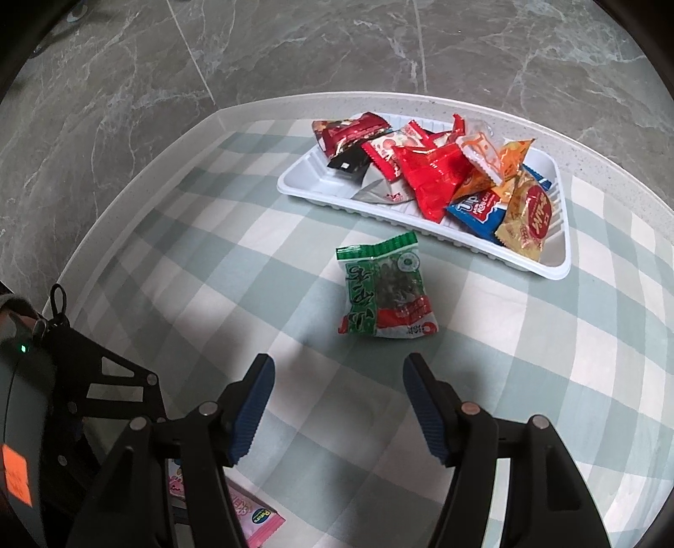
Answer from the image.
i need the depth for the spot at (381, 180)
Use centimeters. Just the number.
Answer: 19.4
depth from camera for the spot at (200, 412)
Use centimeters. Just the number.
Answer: 7.4
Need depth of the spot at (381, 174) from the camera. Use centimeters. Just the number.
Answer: 20.5
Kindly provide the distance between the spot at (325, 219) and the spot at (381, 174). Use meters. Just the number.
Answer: 0.070
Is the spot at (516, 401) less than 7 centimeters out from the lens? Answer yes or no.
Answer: no
